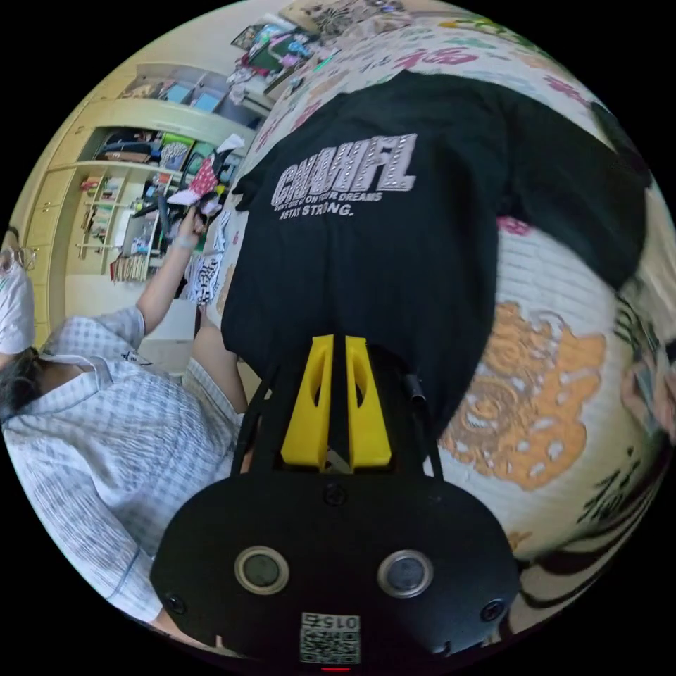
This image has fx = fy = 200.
Input: Tell me if the surface at [445, 429] is beyond 100 mm from the camera.
Output: yes
Input: Need depth of the surface at [353, 295] from the camera. Report lengths in millimetres.
Output: roughly 244 mm
Input: What's the range from the camera to the surface at [307, 284] in millimetres?
Output: roughly 301 mm
Input: From the camera, how far is the surface at [329, 179] in millimetres?
Output: roughly 262 mm
Input: I want to know how far the surface at [403, 262] is from the surface at [505, 356]. Report lengths in millimetres.
Output: roughly 141 mm
Input: Find the depth of the surface at [488, 362]. Report lengths in millimetres.
Output: roughly 151 mm
